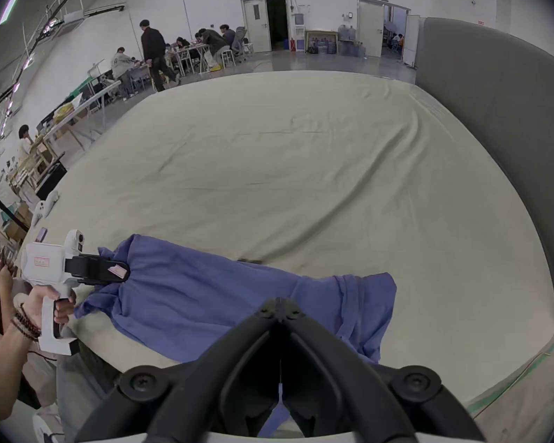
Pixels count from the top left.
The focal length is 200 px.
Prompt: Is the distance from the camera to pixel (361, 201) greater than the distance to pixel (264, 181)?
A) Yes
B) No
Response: B) No

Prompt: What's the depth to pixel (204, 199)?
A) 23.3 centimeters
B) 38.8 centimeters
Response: B) 38.8 centimeters

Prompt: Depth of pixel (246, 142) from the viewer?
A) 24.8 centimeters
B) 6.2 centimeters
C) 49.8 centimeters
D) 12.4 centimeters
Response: C) 49.8 centimeters

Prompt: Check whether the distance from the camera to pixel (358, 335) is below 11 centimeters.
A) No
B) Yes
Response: A) No

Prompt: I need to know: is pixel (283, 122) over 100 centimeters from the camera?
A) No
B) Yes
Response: A) No

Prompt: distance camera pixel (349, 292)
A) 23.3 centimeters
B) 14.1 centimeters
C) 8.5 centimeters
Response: A) 23.3 centimeters

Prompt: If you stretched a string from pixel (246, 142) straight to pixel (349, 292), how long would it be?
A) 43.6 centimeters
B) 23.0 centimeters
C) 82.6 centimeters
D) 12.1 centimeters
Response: A) 43.6 centimeters

